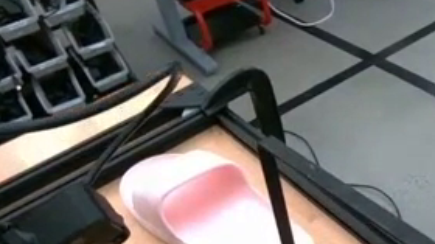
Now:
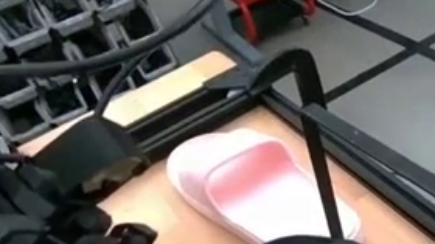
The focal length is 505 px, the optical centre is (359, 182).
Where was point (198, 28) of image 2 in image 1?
[152, 37]
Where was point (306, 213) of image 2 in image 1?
[261, 235]
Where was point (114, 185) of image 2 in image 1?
moved
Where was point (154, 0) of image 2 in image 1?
[105, 7]
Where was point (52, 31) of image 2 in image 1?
out of view
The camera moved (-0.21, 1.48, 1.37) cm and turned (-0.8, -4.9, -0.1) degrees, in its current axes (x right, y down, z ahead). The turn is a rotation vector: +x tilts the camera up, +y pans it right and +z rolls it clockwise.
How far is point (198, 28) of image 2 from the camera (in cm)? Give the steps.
In image 1: (152, 37)
Lens distortion: small
Corrected for the turn = (152, 37) rotated by (0.8, 4.9, 0.1) degrees = (200, 34)
Parallax in y = 34 - 28 = 6 px, too small to triangulate
Depth by eye ≈ 274.6 cm
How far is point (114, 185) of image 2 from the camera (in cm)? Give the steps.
In image 1: it moved, so can't triangulate
Depth by eye ≈ 32.1 cm
